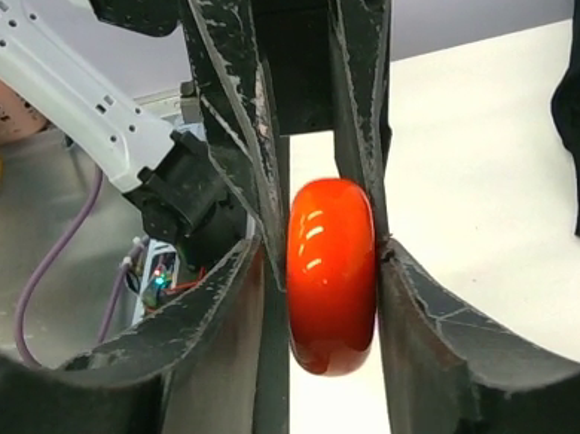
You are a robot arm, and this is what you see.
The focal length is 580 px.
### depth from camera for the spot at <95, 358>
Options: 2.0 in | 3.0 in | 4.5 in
3.0 in

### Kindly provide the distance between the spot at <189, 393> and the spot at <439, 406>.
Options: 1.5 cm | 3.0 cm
3.0 cm

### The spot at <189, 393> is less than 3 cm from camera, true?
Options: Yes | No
No

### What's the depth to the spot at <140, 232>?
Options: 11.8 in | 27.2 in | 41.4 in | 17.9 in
27.2 in

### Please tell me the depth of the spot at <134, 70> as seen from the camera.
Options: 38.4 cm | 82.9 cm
82.9 cm

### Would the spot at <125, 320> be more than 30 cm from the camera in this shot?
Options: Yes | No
Yes

